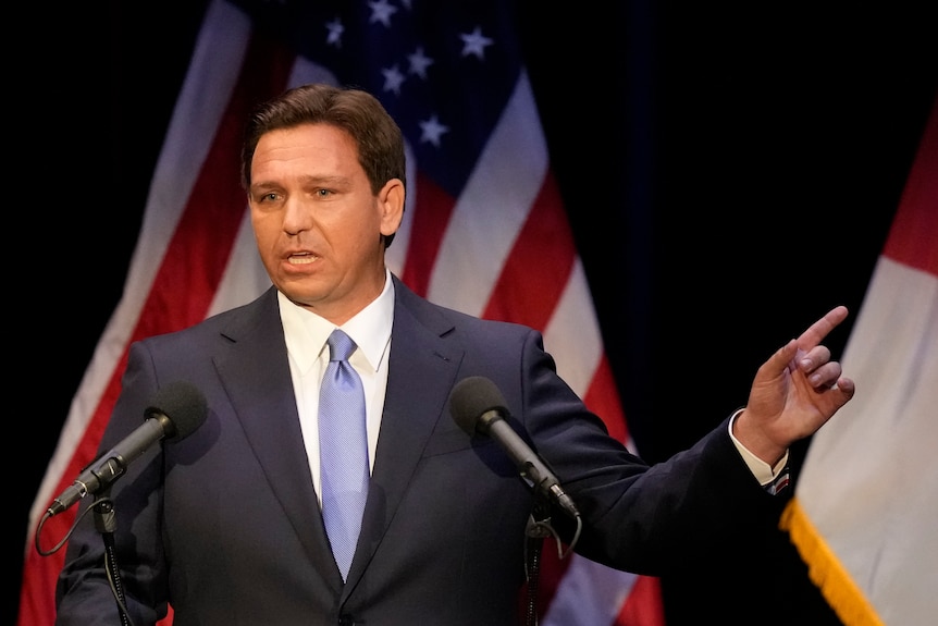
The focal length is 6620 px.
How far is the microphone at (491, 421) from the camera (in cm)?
694.6
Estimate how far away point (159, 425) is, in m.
6.937
